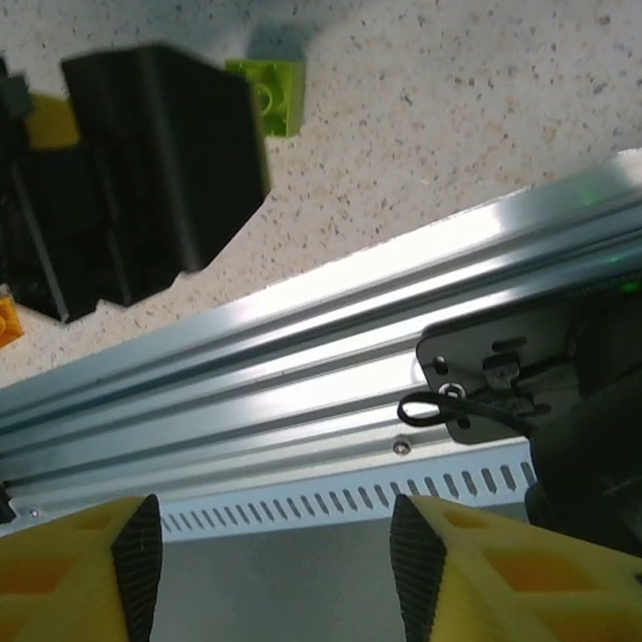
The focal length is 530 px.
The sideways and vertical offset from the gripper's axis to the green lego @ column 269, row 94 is 2 millimeters left and 62 millimeters up.
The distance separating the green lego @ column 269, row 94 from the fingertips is 194 millimeters.
